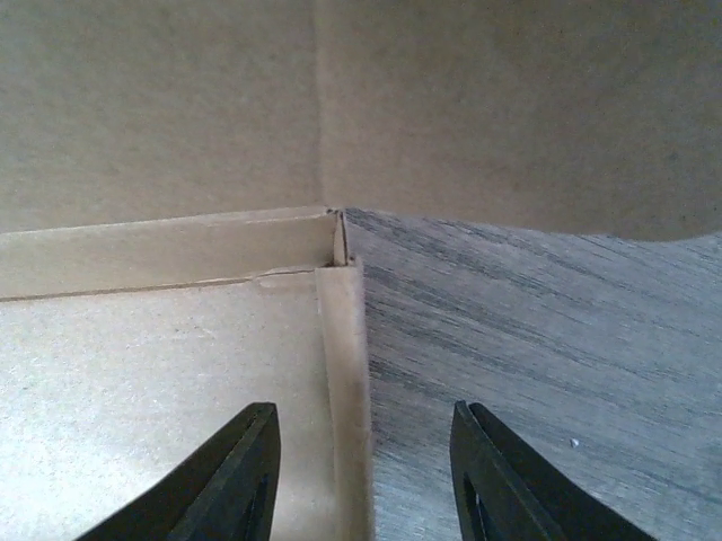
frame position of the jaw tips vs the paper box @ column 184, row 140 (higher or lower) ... lower
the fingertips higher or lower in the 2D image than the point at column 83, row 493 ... higher
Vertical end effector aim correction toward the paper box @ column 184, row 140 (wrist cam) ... up
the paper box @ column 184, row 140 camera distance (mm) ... 121
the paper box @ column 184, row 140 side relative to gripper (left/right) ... left
